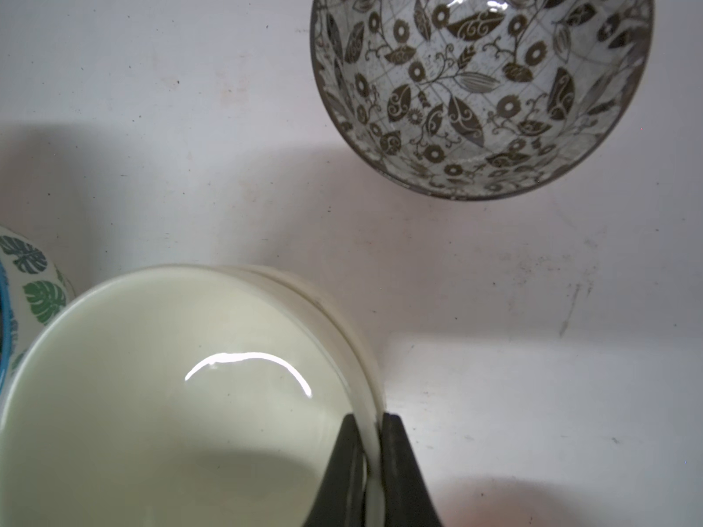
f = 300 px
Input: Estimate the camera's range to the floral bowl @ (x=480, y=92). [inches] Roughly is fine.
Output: Roughly 6 inches.
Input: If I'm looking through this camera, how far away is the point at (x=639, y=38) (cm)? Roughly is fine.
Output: Roughly 9 centimeters.
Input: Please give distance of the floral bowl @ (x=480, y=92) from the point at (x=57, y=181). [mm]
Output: Roughly 251 millimeters.
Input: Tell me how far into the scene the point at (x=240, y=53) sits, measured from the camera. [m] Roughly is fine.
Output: Roughly 0.17 meters.
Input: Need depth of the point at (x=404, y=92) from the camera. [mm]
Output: Roughly 149 millimeters.
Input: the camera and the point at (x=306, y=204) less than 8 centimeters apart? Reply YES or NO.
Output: NO.
